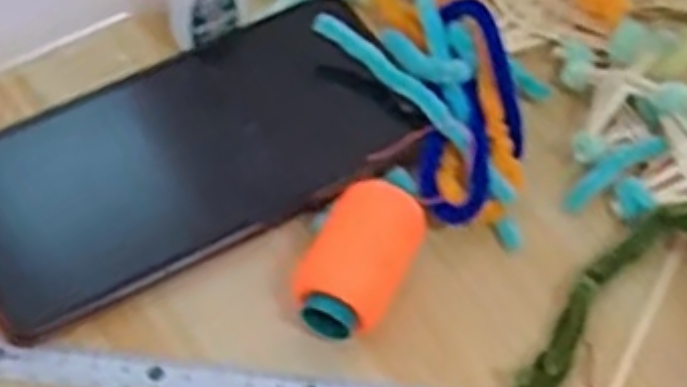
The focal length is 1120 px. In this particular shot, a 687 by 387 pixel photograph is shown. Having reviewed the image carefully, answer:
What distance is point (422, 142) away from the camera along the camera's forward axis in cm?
39.5

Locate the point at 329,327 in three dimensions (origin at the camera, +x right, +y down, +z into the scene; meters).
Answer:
(-0.005, 0.043, 0.356)

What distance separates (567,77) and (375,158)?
85 mm

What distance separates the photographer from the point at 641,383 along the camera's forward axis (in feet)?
1.191

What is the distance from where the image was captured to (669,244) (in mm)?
392

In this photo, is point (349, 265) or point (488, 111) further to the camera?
point (488, 111)

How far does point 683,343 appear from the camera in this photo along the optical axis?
0.374 metres

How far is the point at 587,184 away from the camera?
1.309 ft

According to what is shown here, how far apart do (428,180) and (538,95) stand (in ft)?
0.205

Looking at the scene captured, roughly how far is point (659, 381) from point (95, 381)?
0.183 m

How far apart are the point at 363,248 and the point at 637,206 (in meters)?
0.103

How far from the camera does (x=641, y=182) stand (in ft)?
1.291

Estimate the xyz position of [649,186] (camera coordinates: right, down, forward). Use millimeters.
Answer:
(108, -3, 393)

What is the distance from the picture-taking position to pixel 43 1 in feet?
1.469

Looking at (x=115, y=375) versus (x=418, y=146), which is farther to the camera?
(x=418, y=146)

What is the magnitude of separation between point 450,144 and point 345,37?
54 mm

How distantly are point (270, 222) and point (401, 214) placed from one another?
47mm

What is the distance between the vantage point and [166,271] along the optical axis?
1.226ft

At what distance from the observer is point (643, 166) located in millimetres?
398

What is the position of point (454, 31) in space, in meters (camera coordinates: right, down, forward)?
(0.041, -0.059, 0.415)
